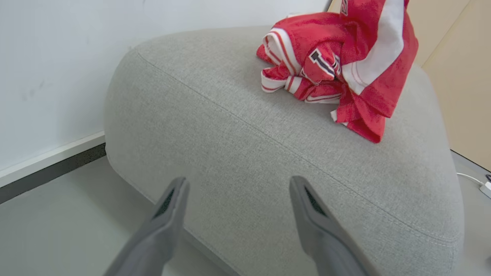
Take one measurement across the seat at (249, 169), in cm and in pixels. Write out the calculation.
Real size ≈ 52.7 cm
Edges: (105, 132), (464, 226)
Size in pixels = √((464 − 105)² + (226 − 132)²) = 371 px
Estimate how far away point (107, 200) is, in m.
0.533
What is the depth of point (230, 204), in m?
0.328
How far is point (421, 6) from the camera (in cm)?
103.4
